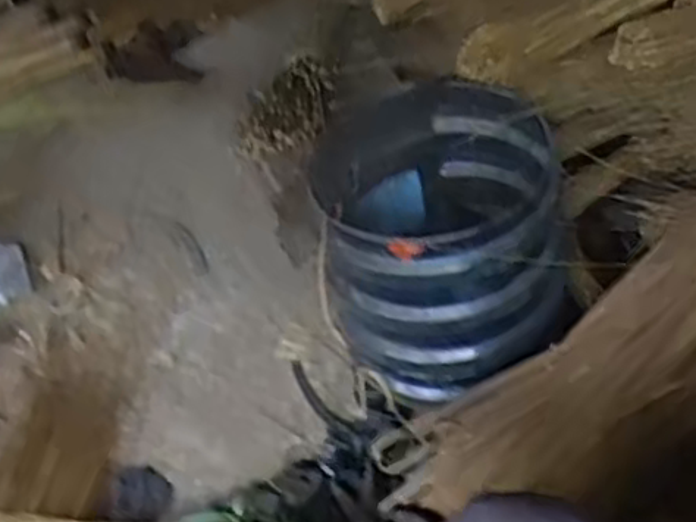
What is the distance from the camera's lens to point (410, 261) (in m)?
0.839

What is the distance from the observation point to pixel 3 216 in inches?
55.22

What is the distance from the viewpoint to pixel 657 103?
3.151ft

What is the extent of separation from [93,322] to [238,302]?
197 mm

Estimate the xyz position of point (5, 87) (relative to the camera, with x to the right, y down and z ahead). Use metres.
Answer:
(-0.608, -0.311, 1.703)

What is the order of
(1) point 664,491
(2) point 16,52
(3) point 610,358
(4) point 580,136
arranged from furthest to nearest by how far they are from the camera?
1. (2) point 16,52
2. (4) point 580,136
3. (3) point 610,358
4. (1) point 664,491

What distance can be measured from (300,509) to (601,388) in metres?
0.346

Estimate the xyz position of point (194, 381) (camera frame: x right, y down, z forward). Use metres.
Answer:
(-0.183, 0.145, 1.140)

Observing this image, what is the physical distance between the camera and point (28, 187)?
1.399 meters

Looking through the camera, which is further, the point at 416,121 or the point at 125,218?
the point at 125,218

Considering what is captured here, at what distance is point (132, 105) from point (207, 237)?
13.03 inches

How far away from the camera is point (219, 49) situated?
1.677m

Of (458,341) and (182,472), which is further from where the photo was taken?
(182,472)

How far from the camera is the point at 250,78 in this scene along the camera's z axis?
1615mm

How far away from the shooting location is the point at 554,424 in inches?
33.38

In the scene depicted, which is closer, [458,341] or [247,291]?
[458,341]

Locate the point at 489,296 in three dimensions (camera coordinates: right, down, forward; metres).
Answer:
(0.138, 0.034, 0.880)

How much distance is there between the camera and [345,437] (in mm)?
1035

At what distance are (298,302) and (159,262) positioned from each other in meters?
0.249

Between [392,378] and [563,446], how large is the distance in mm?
218

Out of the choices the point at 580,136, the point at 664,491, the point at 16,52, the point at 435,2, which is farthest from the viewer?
the point at 16,52

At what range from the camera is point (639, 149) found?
3.198 ft

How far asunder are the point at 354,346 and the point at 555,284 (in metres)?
0.229
